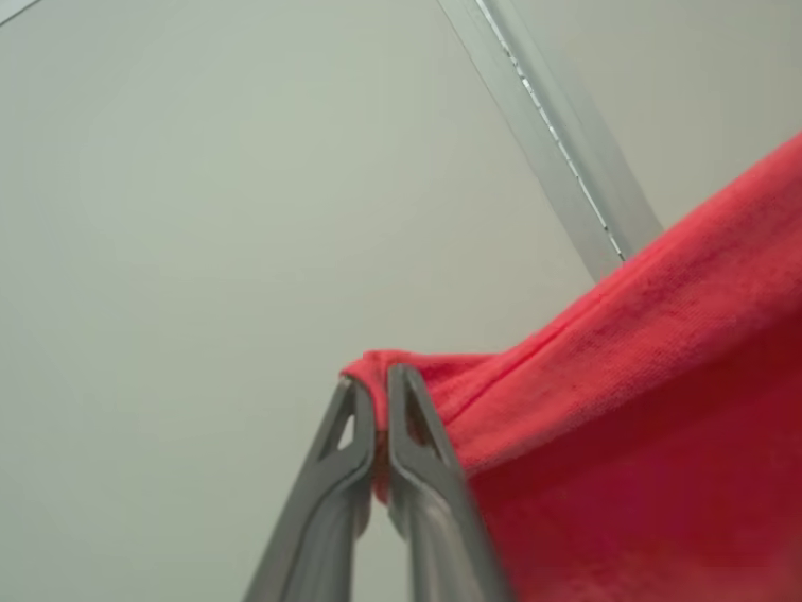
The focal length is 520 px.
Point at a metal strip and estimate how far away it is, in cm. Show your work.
Location: (572, 152)
Edge pixels: (515, 135), (586, 95)
Span in pixels = √((586 − 515)² + (135 − 95)²) = 81 px
Actual span ≈ 7.4 cm
Distance = focal length × actual span ÷ span in pixels = 520 × 7.4 ÷ 81 = 47.5 cm
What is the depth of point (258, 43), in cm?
48.3
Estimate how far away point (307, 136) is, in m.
0.481
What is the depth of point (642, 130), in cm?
46.1
